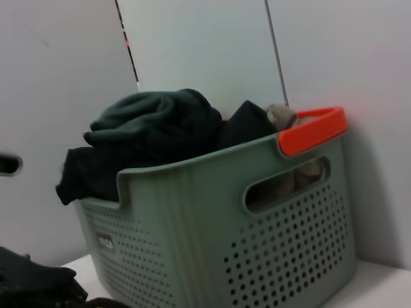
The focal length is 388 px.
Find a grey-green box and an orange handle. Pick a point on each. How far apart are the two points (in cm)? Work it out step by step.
Grey-green box: at (257, 243), depth ≈ 37.8 cm
Orange handle: at (314, 127), depth ≈ 40.3 cm
Offset across the image ≈ 13.0 cm
Depth offset = 40.3 - 37.8 = 2.5 cm
Straight-line distance = √(offset across the image² + depth offset²) = √(13.0² + 2.5²) = 13.2 cm
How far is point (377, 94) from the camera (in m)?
0.441
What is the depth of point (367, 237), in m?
0.503
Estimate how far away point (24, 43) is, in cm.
71.1
